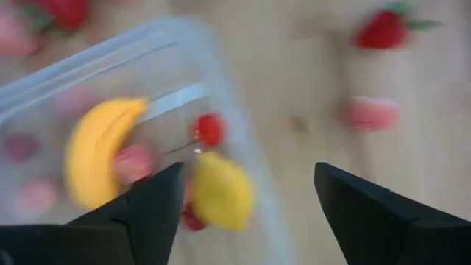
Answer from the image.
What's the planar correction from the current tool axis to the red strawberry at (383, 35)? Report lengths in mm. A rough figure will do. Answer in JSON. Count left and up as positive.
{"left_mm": -98, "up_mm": 62}
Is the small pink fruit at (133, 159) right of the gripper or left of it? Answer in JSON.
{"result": "left"}
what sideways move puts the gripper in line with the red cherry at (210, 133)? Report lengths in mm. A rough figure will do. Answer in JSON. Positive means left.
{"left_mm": 30}
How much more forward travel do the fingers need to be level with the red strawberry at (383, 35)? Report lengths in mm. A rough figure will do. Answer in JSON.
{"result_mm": 92}
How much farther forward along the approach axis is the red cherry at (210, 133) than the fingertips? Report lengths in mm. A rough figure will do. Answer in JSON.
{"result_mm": 74}
